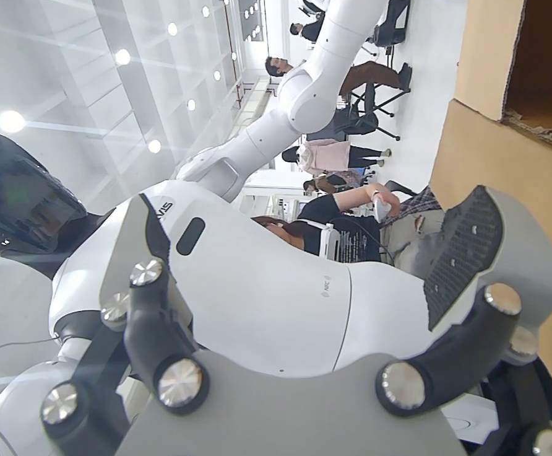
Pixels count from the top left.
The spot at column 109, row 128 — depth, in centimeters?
405.3 cm
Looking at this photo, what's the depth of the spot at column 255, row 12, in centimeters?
569.8 cm
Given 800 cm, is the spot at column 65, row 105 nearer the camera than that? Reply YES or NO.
YES
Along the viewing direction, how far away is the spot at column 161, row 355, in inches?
2.8 in
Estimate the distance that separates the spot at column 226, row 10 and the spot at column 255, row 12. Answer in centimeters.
61.0 cm
